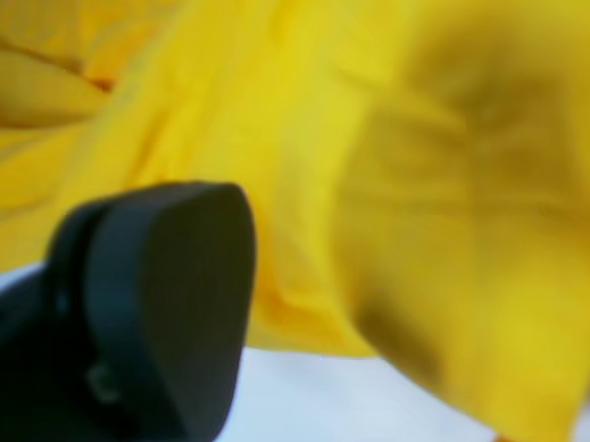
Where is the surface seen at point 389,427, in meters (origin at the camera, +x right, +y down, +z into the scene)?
(0.030, 0.068, 0.201)

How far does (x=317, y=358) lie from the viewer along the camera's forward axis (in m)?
0.231

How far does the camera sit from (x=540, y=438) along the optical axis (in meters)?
0.139

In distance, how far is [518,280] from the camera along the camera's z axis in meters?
0.150

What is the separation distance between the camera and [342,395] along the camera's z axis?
22.0cm

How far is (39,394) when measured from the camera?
0.238ft

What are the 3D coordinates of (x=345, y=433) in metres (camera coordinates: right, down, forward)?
(0.017, 0.074, 0.216)

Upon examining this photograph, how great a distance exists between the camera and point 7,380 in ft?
0.228

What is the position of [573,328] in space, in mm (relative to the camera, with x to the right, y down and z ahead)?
(67, 26, 140)

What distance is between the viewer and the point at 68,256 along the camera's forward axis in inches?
3.02

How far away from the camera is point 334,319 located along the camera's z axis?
18.6 cm

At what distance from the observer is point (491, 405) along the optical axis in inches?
5.80

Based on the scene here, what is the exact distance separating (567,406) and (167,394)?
102 mm
